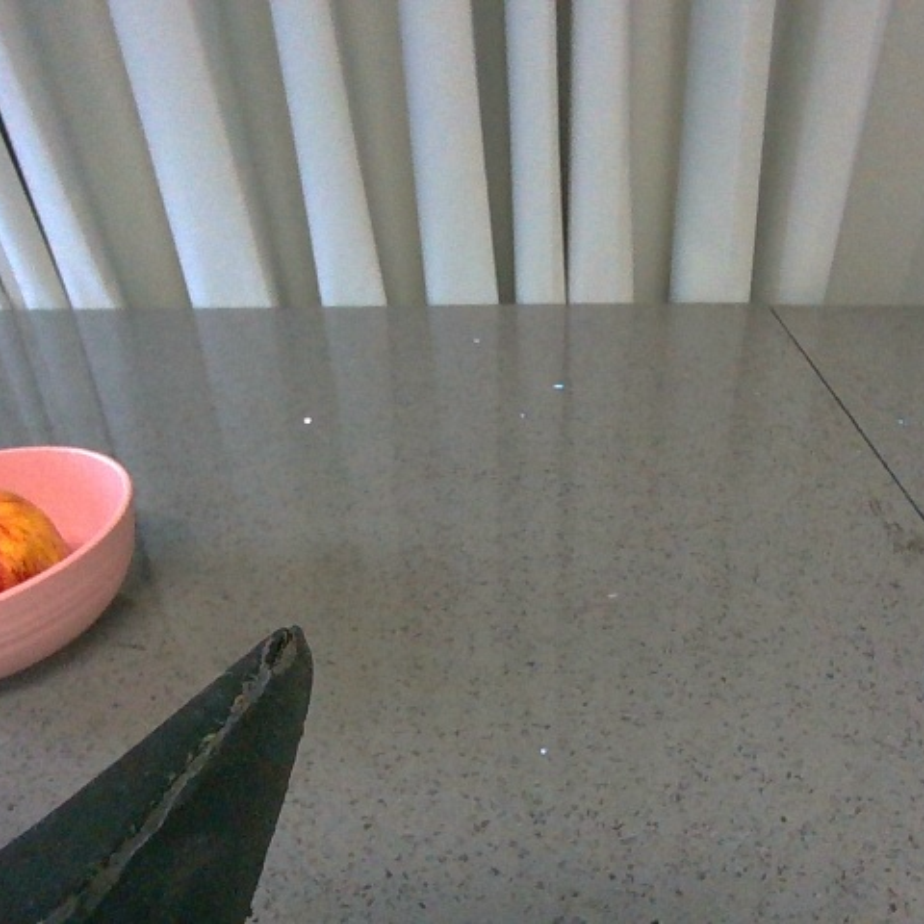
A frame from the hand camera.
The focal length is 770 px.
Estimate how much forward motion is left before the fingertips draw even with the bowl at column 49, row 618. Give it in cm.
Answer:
14.5
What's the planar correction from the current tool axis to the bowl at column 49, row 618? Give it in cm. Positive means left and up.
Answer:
[19.2, -12.3]
